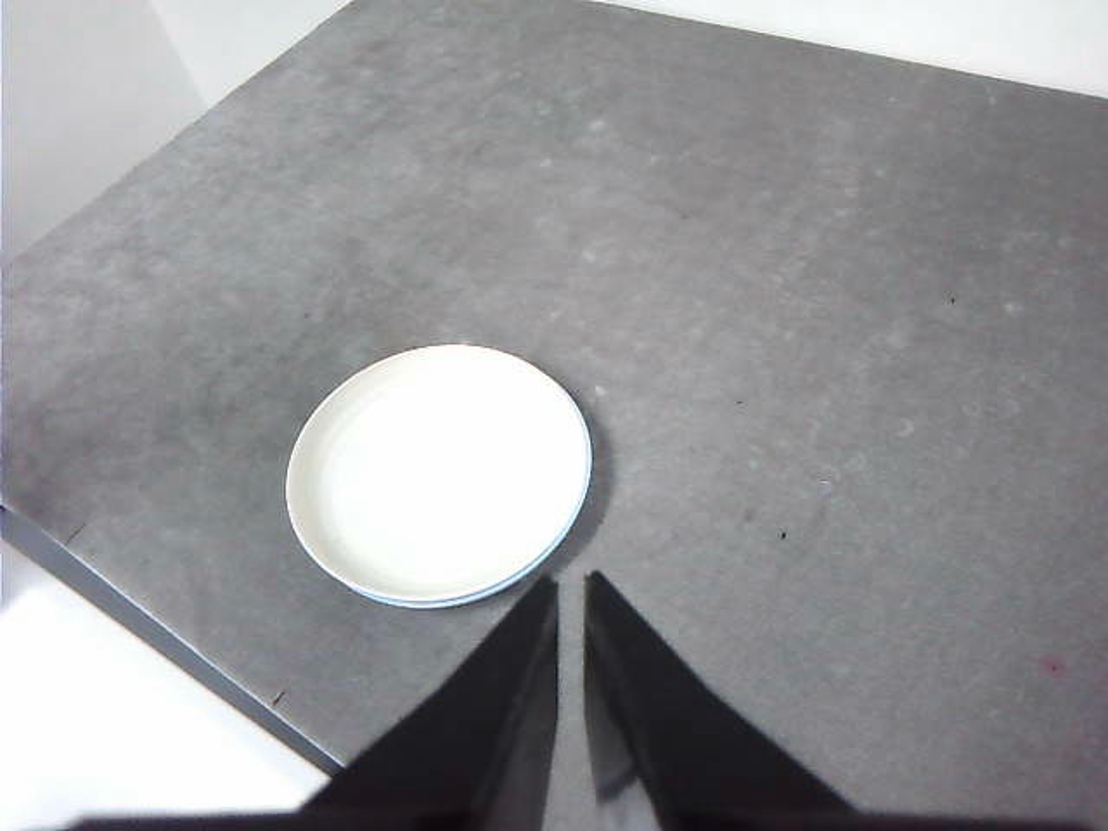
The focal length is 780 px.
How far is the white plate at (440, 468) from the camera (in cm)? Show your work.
Physical size: about 19.5 cm
Opposite edges: (335, 577), (541, 371)
Size in pixels = sqrt((541 - 335)^2 + (577 - 371)^2) = 291 px
Distance from the camera = focal length * physical size / size in pixels = 780 * 19.5 / 291 = 52.3 cm
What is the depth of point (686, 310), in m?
0.615
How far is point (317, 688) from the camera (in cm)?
48.0
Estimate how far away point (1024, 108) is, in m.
0.700
